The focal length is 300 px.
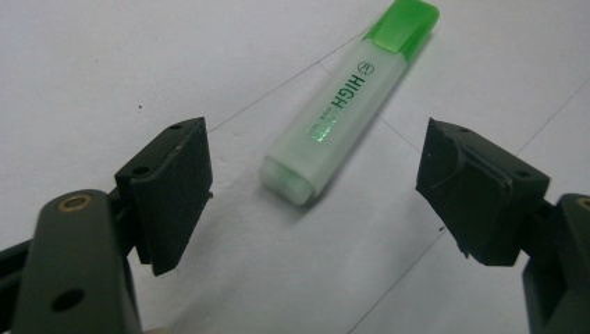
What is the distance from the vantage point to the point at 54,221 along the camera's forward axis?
63mm

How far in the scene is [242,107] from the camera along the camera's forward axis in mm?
136

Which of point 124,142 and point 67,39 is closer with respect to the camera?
point 124,142

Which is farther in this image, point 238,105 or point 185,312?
point 238,105

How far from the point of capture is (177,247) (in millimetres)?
81

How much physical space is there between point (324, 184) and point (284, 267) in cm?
3.3

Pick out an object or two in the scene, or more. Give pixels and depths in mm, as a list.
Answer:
- highlighter [341, 105]: 119 mm

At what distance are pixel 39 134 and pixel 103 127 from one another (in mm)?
26

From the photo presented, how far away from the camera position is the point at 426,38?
15.5cm

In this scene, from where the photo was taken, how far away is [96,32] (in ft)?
0.50

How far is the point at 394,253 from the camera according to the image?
11.0 cm

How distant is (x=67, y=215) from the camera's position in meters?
0.07

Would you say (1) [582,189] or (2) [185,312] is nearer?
(2) [185,312]

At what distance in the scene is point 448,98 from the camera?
0.458 feet

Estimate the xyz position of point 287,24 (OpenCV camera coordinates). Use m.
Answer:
(-0.004, -0.075, 0.159)

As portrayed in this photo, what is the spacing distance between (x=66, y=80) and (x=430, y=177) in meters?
0.16

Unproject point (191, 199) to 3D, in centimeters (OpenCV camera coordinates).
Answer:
(-3.1, 1.0, 8.9)

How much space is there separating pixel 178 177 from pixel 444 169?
7.8 cm
